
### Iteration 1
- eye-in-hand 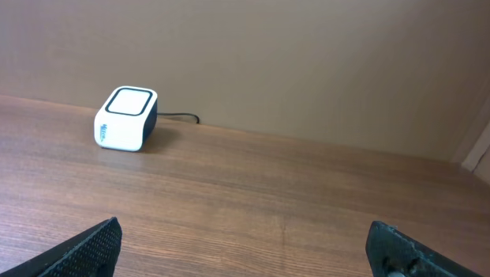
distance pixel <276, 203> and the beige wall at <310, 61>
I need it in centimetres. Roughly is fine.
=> Best guess: 33 cm.
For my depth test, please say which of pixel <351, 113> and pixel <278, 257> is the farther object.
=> Pixel <351, 113> is further.

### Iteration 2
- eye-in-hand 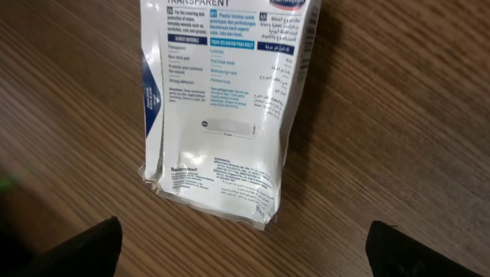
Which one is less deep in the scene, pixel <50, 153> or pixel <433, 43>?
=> That would be pixel <433, 43>.
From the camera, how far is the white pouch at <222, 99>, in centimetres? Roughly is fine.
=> Looks like 12 cm.
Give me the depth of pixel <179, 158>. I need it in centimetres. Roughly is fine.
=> Depth: 14 cm.

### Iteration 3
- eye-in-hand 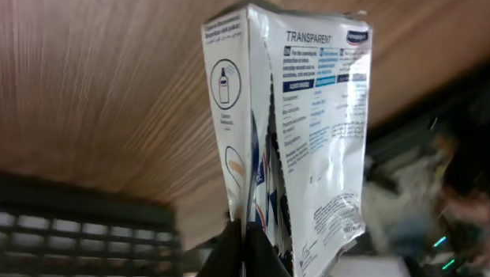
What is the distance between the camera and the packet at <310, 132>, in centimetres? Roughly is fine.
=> It's 10 cm away.
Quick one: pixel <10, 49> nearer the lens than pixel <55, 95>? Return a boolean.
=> true
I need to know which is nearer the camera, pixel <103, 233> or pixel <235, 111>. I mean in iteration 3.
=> Going with pixel <235, 111>.
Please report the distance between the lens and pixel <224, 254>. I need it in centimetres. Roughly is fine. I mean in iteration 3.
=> About 7 cm from the camera.
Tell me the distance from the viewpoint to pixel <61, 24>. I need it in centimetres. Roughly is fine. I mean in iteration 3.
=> Approximately 17 cm.
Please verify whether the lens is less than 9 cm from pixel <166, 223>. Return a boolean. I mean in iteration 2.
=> false
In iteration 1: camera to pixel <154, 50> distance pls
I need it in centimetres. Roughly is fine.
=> Its depth is about 57 cm.
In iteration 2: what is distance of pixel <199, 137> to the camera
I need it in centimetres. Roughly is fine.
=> 13 cm, roughly.
